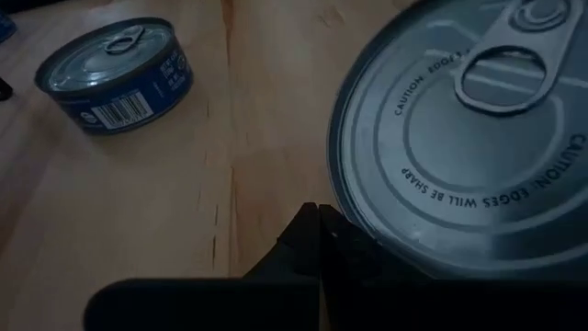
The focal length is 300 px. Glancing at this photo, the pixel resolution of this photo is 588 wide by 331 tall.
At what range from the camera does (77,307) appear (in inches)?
4.44

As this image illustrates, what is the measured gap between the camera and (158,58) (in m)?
0.174

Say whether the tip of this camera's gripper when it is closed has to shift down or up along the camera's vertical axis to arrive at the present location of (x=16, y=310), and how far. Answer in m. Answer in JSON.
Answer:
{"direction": "down", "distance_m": 0.037}

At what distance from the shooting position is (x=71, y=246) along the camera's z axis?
0.432ft

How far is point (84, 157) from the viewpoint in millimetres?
172

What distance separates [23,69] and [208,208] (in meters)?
0.276

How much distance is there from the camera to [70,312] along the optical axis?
0.112 m

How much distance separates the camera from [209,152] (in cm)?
15.7

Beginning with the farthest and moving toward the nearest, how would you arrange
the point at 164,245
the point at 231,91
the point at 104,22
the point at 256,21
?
the point at 104,22 > the point at 256,21 > the point at 231,91 > the point at 164,245

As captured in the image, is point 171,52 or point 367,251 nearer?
point 367,251

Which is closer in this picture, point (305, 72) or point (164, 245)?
point (164, 245)

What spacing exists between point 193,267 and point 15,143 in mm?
173

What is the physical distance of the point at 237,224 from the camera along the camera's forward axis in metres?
0.125

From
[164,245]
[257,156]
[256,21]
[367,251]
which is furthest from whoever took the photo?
[256,21]

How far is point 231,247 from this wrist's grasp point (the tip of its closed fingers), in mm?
39

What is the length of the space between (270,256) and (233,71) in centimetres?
17.0

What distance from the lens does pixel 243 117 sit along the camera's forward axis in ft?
0.567

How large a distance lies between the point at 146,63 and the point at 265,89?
0.228ft

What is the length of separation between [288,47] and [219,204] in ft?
0.455

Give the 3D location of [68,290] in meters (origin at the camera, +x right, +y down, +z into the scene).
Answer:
(-0.091, 0.049, 0.118)

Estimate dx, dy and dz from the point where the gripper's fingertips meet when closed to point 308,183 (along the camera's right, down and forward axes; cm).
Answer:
(-0.5, -1.2, 2.5)

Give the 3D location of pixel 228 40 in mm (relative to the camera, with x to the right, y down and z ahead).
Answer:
(-55, -103, 241)

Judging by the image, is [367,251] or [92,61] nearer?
[367,251]

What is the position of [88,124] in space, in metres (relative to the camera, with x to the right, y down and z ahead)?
(-0.124, -0.026, 0.177)

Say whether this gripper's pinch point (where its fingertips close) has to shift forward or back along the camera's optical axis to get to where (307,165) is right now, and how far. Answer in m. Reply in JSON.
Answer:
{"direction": "forward", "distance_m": 0.032}

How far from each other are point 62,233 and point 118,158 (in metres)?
0.047

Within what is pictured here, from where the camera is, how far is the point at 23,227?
144 millimetres
